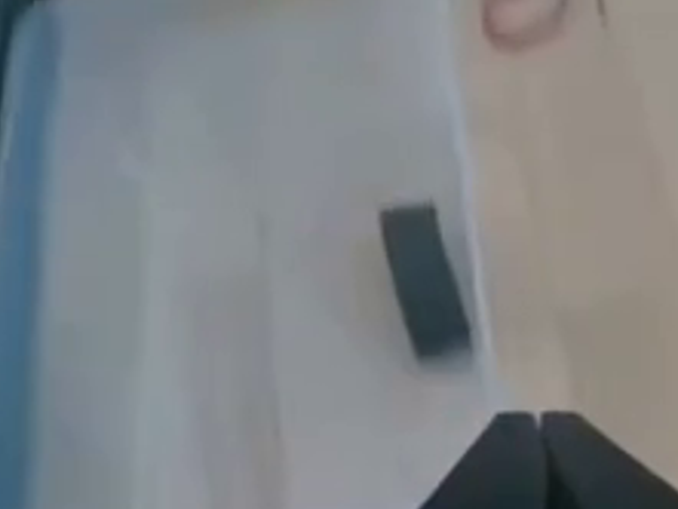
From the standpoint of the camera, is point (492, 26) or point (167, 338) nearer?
point (167, 338)

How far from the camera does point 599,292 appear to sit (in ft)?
1.035

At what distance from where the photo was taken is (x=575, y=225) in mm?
332

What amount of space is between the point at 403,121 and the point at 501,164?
4.5 centimetres

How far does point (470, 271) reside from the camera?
33.4cm

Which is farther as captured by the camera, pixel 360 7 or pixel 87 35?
pixel 87 35

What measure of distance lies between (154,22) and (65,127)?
0.203 feet

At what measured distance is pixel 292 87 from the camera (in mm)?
405

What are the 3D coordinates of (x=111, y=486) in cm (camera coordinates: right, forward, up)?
(-7.4, 33.2, -7.6)

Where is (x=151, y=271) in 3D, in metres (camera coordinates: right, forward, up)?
(-0.068, 0.376, -0.007)

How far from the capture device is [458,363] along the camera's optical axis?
0.315 meters

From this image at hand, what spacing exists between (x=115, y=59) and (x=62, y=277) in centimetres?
10.8

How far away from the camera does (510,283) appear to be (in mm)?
327

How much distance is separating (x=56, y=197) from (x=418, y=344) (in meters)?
0.171

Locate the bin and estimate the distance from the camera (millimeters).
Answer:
(231, 228), 376 millimeters

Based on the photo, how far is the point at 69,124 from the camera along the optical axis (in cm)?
43.0

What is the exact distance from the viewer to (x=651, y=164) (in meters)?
0.336

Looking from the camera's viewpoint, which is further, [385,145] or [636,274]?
[385,145]
